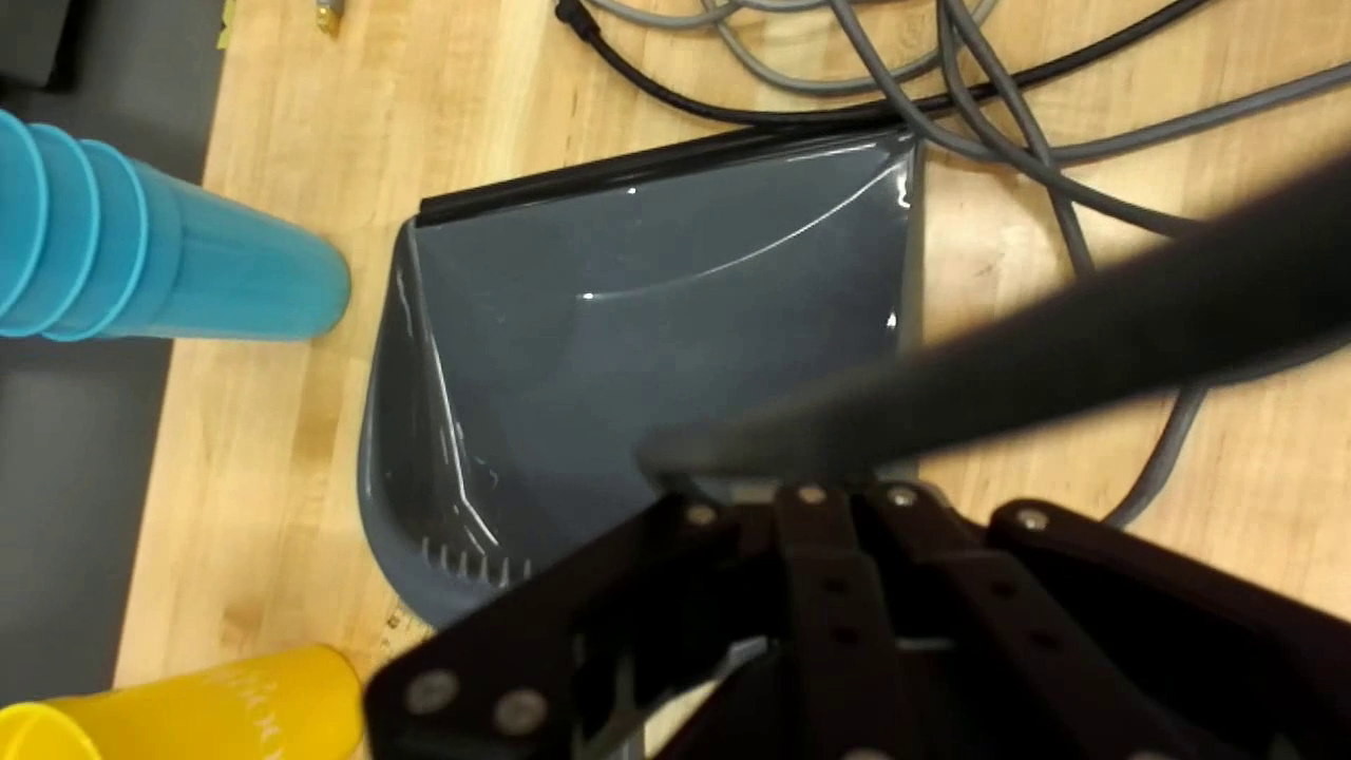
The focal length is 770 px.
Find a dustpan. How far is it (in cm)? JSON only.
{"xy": [633, 307], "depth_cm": 33.1}
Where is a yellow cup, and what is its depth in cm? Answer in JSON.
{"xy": [223, 707], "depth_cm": 30.9}
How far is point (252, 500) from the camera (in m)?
0.410
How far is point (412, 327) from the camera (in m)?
0.360
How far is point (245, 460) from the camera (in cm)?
41.2
